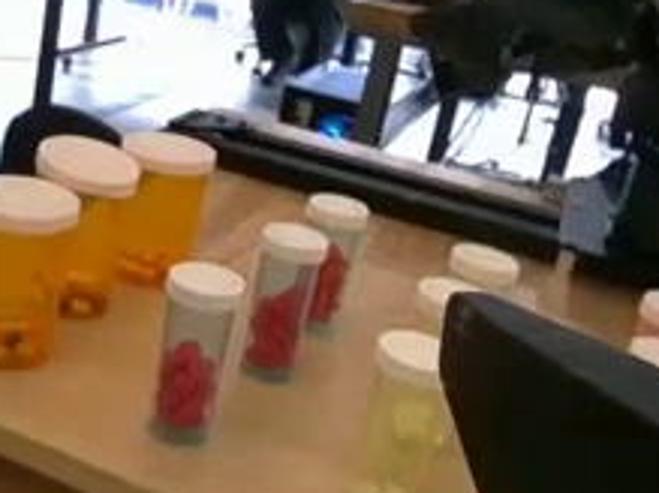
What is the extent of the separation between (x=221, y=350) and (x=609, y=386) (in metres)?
0.254

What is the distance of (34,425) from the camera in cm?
32.4

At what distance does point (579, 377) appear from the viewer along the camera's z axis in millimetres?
91

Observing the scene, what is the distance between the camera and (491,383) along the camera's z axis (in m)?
0.103

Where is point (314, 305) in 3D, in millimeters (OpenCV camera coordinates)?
(-9, 25, 438)

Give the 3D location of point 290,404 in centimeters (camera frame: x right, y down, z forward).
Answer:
(-1.7, 5.9, 38.0)

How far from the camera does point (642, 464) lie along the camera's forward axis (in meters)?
0.083

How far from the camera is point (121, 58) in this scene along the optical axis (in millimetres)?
3201

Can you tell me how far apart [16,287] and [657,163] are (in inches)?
19.68

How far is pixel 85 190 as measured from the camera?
0.399 m

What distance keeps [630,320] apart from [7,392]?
1.376 feet

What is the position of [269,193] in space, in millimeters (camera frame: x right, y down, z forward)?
(-45, -38, 705)

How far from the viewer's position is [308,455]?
0.352 meters

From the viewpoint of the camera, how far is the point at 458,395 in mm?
111

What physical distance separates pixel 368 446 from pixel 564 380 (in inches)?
9.66

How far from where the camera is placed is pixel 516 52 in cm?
60.9

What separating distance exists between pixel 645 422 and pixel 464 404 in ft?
0.092
